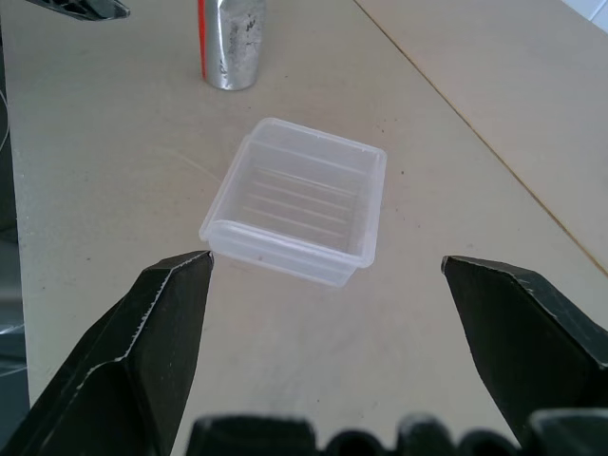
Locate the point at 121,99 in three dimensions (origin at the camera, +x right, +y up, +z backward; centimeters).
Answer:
(-15.5, 11.2, -32.1)

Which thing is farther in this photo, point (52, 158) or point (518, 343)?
point (52, 158)

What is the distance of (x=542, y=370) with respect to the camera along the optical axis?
0.067m

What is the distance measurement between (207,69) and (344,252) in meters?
0.211

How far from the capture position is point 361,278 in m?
0.260

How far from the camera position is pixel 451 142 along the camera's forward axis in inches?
14.25

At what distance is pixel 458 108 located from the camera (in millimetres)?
397

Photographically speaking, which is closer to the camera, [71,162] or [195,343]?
[195,343]

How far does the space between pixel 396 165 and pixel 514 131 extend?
0.160 metres

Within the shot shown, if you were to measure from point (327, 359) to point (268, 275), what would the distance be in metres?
0.065

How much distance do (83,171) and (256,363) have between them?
18.8 centimetres

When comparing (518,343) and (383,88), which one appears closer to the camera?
(518,343)

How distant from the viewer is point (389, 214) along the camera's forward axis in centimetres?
29.6

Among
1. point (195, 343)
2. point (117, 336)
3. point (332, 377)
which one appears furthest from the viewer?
point (332, 377)

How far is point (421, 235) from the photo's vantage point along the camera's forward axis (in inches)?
11.42

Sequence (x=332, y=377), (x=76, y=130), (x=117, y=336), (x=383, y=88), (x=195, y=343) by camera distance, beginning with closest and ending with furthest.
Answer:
(x=117, y=336), (x=195, y=343), (x=332, y=377), (x=76, y=130), (x=383, y=88)

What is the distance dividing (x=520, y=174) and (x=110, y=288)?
36.0 centimetres

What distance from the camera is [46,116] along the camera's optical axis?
0.296 m

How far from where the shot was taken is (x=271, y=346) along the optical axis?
22.6cm

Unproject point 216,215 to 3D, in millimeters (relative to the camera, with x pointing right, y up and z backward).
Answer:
(-56, 9, -253)

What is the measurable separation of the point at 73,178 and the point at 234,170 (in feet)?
0.380

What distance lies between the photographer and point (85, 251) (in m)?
0.240

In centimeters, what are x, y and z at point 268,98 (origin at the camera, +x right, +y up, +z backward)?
(-2.9, 12.4, -35.5)
